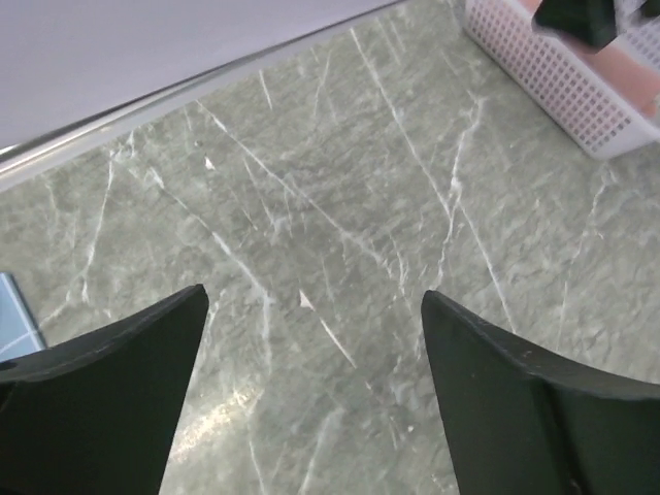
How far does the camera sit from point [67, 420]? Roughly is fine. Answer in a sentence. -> Point [67, 420] has a depth from the camera of 7 cm.
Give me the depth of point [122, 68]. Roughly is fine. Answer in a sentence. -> Relative to the camera, point [122, 68] sits at a depth of 45 cm.
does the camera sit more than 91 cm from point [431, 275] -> no
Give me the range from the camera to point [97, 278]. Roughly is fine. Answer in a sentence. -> From where the picture was taken, point [97, 278] is about 41 cm away.
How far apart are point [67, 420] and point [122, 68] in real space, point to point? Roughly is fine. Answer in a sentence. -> distance from point [67, 420] to point [122, 68] is roughly 49 cm
